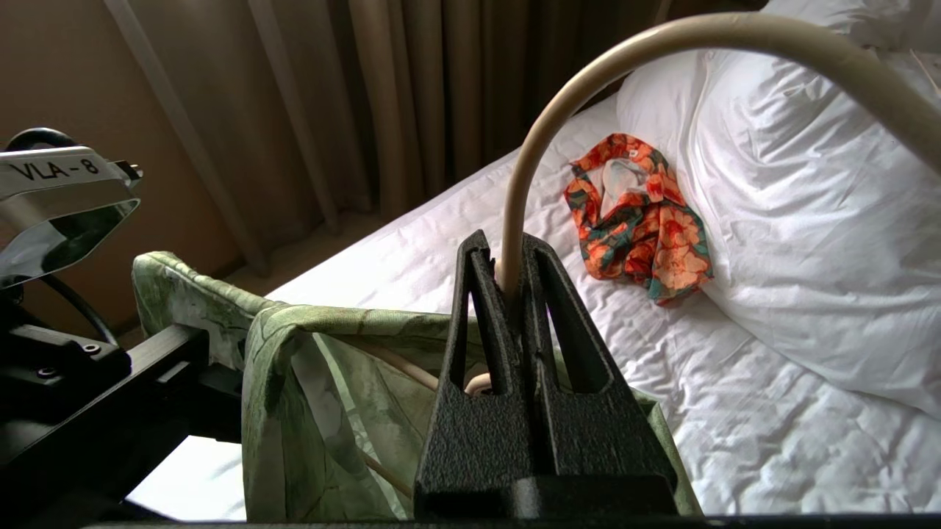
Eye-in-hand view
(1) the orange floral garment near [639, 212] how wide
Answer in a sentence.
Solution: The true width of the orange floral garment near [639, 212] is 237 millimetres.
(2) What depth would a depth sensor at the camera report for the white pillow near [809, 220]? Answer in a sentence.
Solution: Looking through the camera, the white pillow near [809, 220] is about 778 millimetres away.
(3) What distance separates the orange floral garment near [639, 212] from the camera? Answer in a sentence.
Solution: The orange floral garment near [639, 212] has a depth from the camera of 934 millimetres.
